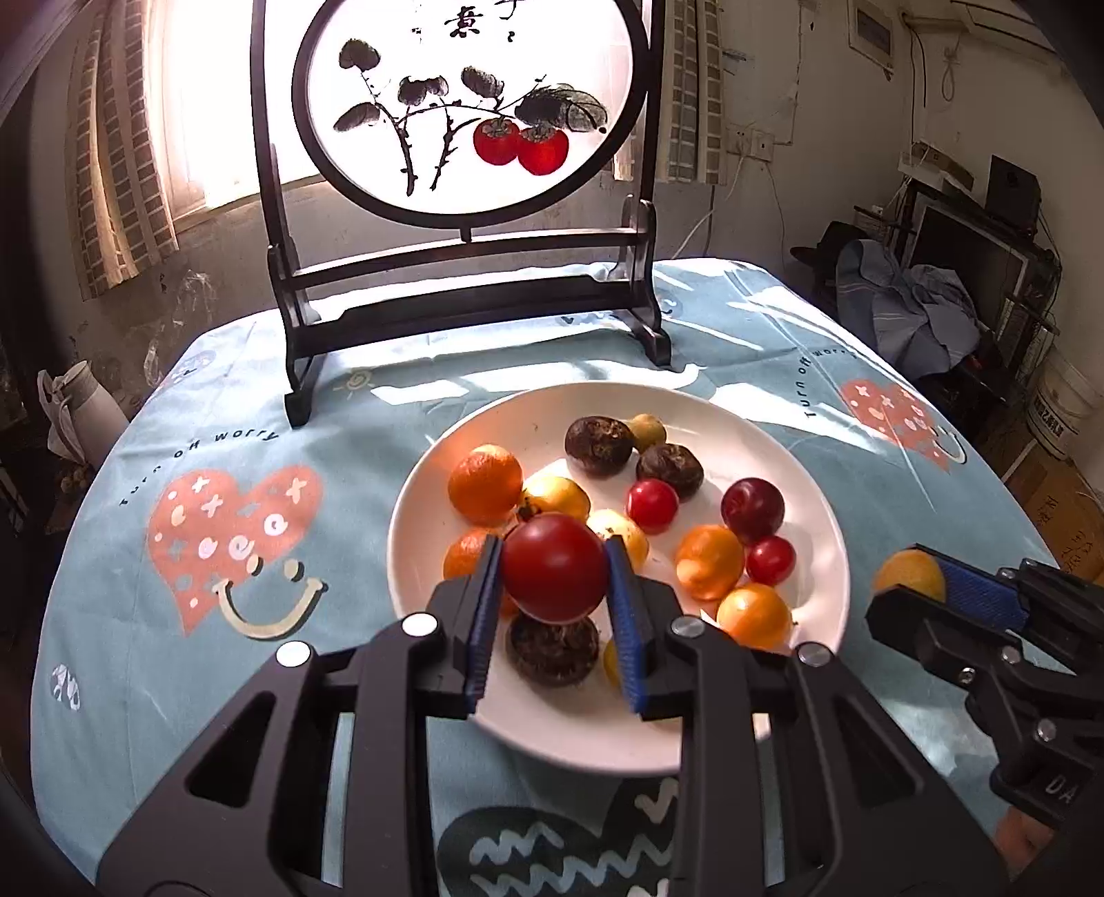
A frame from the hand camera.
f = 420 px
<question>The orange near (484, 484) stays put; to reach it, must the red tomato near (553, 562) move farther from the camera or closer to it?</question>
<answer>farther</answer>
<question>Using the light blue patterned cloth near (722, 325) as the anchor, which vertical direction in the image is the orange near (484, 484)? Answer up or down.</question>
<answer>down</answer>
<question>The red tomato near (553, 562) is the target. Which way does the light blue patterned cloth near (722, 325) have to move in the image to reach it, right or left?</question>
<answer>left</answer>
